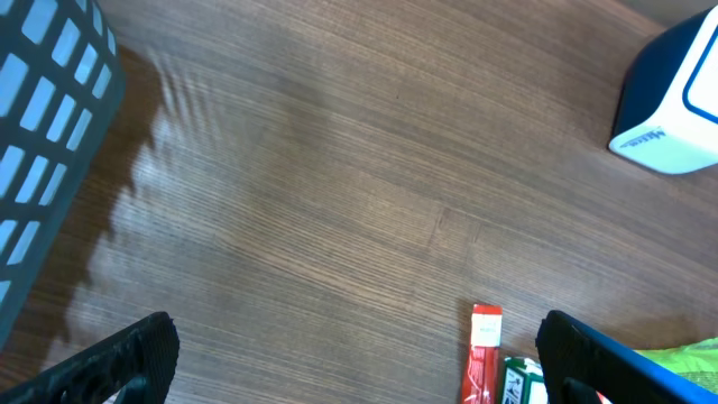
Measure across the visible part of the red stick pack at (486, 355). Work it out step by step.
Physical span ≈ 2.5 cm
Opposite edges: (469, 354), (498, 356)
Apparent span = √((498 − 469)² + (356 − 354)²) = 29 px
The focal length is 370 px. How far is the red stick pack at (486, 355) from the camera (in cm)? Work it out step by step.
Depth = focal length × physical span ÷ apparent span = 370 × 2.5 ÷ 29 = 31.9 cm
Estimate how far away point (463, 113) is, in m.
0.33
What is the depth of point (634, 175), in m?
0.36
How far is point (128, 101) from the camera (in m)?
0.28
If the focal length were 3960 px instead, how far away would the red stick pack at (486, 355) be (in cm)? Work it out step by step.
Depth = focal length × physical span ÷ apparent span = 3960 × 2.5 ÷ 29 = 341.4 cm
